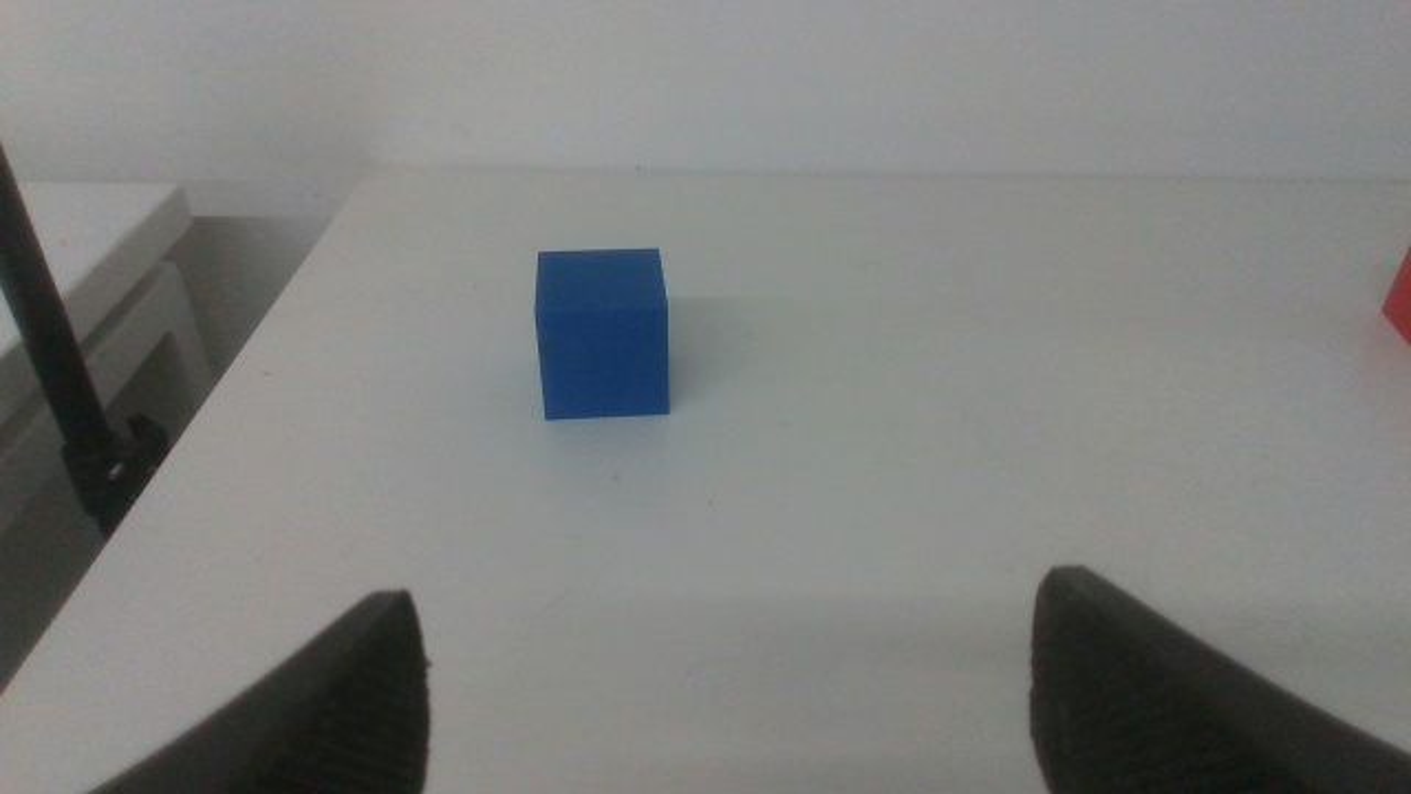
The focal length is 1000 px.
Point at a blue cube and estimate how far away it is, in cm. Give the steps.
Position in the image: (600, 331)
Edges: (599, 249), (605, 417)
Size in pixels = √((605 − 599)² + (417 − 249)²) = 168 px
Real size ≈ 6.9 cm
Depth = focal length × real size / size in pixels = 1000 × 6.9 / 168 = 41.1 cm
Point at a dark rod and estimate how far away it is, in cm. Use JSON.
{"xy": [54, 331], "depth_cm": 42.8}
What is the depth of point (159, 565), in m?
0.334
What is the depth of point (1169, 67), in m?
0.587
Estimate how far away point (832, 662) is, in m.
0.300
